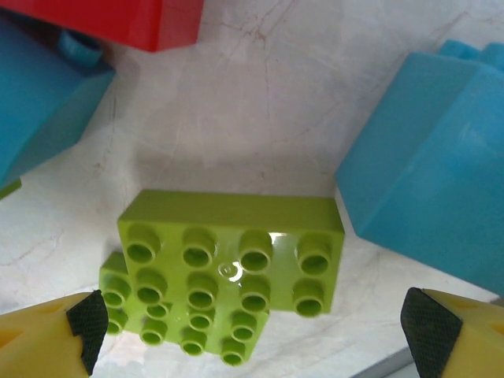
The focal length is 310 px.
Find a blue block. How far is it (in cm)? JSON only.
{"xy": [425, 165], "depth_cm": 5.7}
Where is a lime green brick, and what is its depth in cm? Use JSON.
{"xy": [228, 268], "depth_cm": 9.1}
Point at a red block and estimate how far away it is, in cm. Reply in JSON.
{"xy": [134, 20], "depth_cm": 5.1}
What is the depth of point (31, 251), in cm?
12.1
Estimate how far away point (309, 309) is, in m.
0.092
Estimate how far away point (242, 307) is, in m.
0.094
